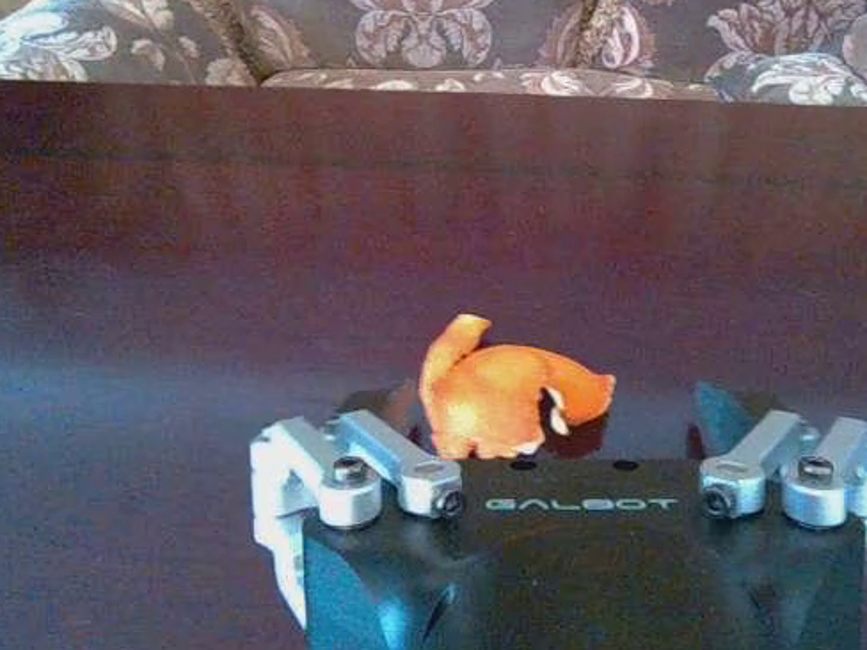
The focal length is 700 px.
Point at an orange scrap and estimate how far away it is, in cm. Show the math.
Pixel: (500, 396)
Opposite edges: (420, 369), (566, 434)
Size in pixels = √((566 - 420)² + (434 - 369)²) = 160 px
Actual size ≈ 5.2 cm
Depth = focal length · actual size / size in pixels = 700 · 5.2 / 160 = 22.8 cm
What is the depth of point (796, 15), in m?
1.164
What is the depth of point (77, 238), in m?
0.291
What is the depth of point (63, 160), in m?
0.336
